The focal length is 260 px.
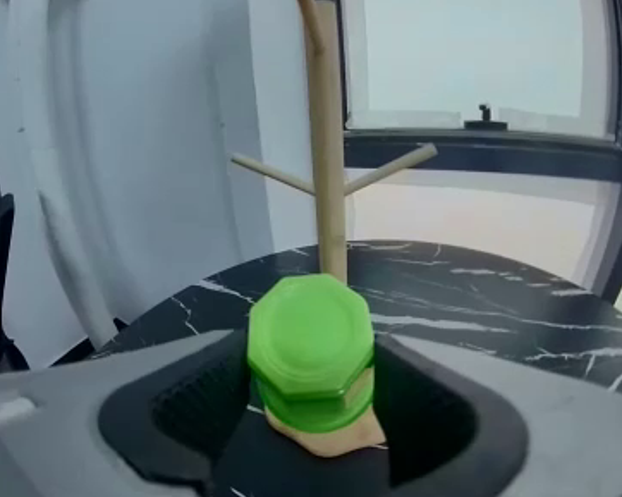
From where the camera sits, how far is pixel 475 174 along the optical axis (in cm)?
63.3

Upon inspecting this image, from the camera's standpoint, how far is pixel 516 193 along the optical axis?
0.61 meters

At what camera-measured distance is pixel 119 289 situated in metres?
1.09

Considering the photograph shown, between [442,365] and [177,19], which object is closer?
[442,365]

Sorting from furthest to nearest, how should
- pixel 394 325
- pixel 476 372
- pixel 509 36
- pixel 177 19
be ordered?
pixel 509 36, pixel 177 19, pixel 394 325, pixel 476 372

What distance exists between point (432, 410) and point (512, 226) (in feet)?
2.69

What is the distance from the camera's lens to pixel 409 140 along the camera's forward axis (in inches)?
24.32

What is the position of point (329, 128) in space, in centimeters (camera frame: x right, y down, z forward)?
(1.1, -7.5, 14.9)

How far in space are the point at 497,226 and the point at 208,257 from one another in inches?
32.95

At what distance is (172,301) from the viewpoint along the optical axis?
434 mm

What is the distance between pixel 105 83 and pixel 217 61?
0.49m

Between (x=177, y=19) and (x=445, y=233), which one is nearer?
(x=177, y=19)

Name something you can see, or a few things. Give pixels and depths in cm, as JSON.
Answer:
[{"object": "mug tree", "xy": [327, 105], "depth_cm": 14.2}, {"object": "green cup", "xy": [313, 358], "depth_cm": 10.1}]

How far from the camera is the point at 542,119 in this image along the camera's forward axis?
20.03 inches

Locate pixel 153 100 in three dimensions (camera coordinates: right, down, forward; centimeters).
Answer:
(-39.4, -35.0, 51.1)

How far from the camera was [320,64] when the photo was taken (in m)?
0.13

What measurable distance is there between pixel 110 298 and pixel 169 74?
124.6 cm

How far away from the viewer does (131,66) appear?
49.2 cm
